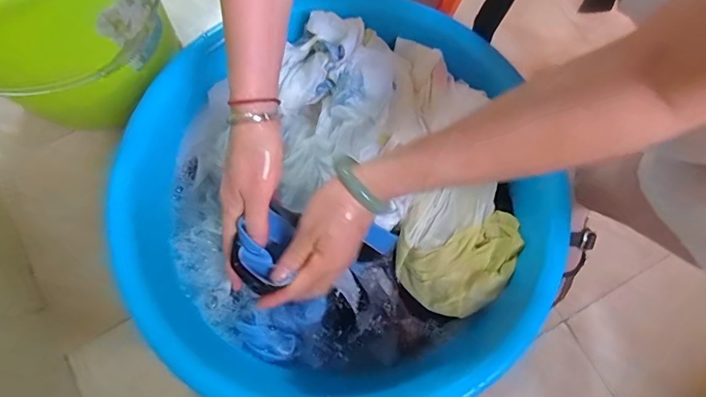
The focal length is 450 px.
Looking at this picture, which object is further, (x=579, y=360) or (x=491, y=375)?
(x=579, y=360)

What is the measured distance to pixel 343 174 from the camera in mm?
382

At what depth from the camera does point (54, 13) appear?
431mm

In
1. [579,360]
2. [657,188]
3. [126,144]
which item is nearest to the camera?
[657,188]

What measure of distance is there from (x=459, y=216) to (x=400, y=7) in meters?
0.277

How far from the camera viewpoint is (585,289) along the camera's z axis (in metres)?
0.630

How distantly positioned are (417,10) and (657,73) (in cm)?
37.8

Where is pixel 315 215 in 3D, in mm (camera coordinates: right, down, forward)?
(-33, 15, 385)

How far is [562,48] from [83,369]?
2.872 feet

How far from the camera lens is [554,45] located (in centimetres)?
77.0

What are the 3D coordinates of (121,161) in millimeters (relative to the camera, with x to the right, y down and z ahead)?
(-251, -40, 483)

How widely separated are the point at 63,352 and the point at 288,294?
15.33 inches

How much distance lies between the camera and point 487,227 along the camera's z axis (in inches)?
21.48

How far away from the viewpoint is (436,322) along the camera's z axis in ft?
1.793

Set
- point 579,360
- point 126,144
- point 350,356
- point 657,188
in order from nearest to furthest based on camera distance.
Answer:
point 657,188 < point 126,144 < point 350,356 < point 579,360

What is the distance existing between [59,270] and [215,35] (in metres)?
0.439

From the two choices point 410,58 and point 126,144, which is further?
point 410,58

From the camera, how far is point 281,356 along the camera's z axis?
526mm

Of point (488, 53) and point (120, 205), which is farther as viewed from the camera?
point (488, 53)

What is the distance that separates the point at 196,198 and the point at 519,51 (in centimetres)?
59.9

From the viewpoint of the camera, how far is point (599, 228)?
0.640 m

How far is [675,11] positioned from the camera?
0.787ft

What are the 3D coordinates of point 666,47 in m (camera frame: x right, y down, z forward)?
(0.168, -0.081, 0.239)
